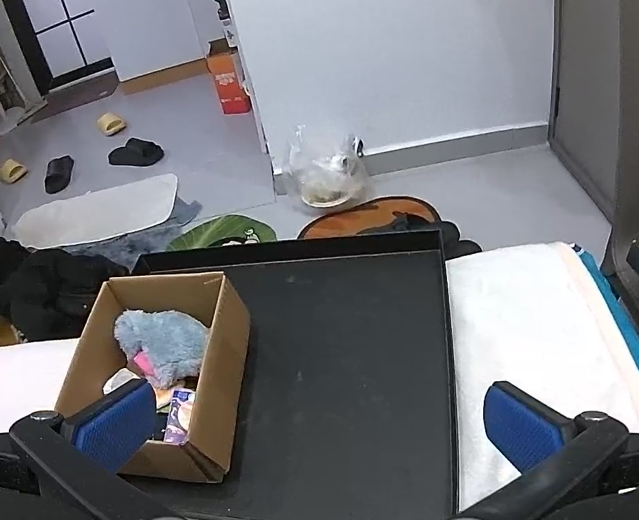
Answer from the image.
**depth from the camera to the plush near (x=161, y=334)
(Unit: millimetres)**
Around 493 millimetres.

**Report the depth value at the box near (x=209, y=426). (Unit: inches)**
Roughly 16.4 inches from the viewpoint.

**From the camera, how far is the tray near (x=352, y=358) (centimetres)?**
The camera is 52.1 centimetres from the tray near (x=352, y=358).

